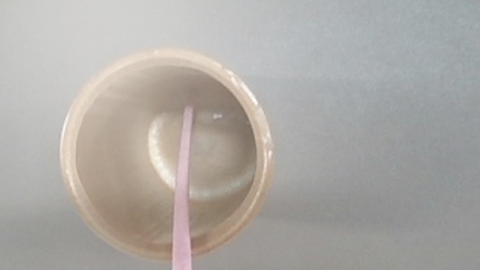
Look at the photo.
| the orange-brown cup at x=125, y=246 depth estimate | 23.4 centimeters |
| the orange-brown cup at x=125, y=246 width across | 8.4 centimeters |
